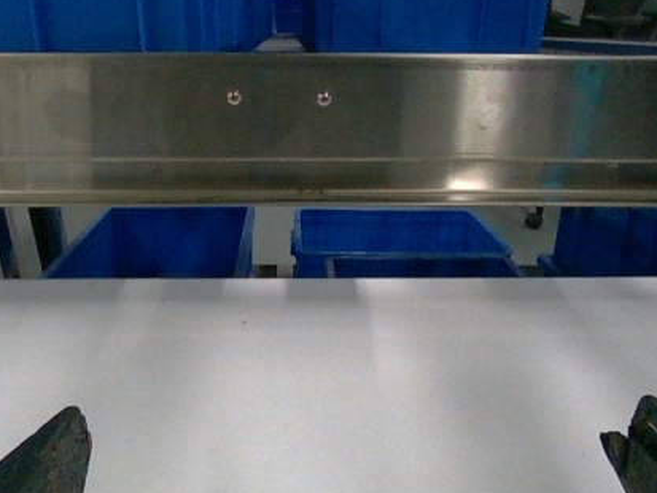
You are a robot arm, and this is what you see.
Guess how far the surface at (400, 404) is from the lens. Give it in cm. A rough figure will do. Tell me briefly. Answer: Around 39 centimetres.
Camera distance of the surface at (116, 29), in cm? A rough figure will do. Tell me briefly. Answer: Somewhere near 41 centimetres.
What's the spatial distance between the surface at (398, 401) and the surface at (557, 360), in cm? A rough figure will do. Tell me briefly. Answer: About 12 centimetres, straight-line.
